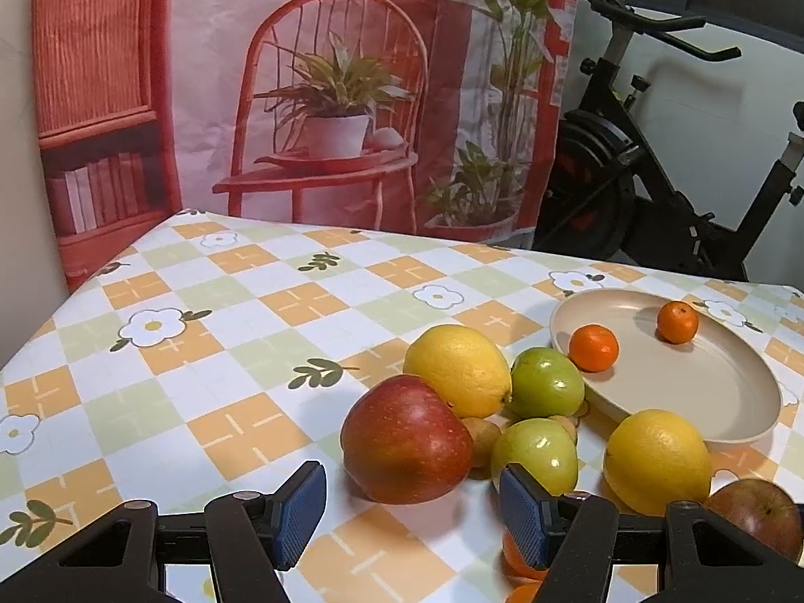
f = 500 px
If a robot misplaced the red apple at pixel (407,451) onto the tangerine at pixel (592,346)'s location, which direction in the image fixes it, left or right? -> Left.
Cropping slivers off the image's upper edge, which object is lost sooner, the red apple at pixel (407,451) or the tangerine at pixel (592,346)? -> The tangerine.
In a depth map coloured red for near and blue for far, would the tangerine at pixel (592,346) be redder than the exercise bike at pixel (592,213)? -> Yes.
Assuming they are the same real size, which would fill more of this camera's frame, the red apple at pixel (407,451) or the tangerine at pixel (592,346)? -> The red apple.
Would a stick that only spans the distance from the camera to the exercise bike at pixel (592,213) be long enough to touch the red apple at pixel (407,451) from the camera? -> Yes.
If the image were rotated 180 degrees in its own plane, which side of the exercise bike at pixel (592,213) would the red apple at pixel (407,451) be on, left or right? -> Right.
